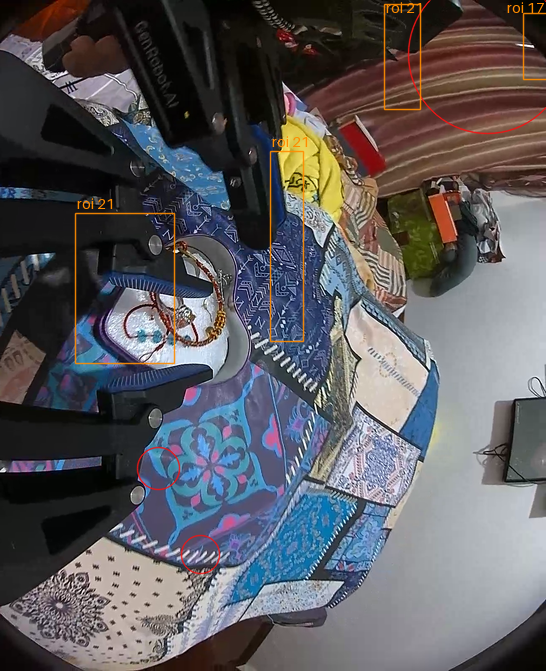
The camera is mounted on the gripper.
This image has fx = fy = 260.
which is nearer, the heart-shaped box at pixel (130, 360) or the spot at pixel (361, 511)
The heart-shaped box at pixel (130, 360).
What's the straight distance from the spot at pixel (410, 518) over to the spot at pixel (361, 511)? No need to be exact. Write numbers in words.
Eighty-five centimetres.
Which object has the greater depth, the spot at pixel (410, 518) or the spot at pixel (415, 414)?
The spot at pixel (410, 518).
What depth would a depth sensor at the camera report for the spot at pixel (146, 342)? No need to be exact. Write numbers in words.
Fourteen centimetres.
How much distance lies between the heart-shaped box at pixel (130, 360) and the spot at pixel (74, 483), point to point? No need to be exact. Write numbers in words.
Nine centimetres.
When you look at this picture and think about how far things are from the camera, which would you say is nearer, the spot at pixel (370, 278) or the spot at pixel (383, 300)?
The spot at pixel (370, 278).
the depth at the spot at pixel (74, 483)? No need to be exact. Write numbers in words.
Five centimetres.
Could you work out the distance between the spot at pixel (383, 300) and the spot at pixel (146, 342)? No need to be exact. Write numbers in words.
Ninety-two centimetres.
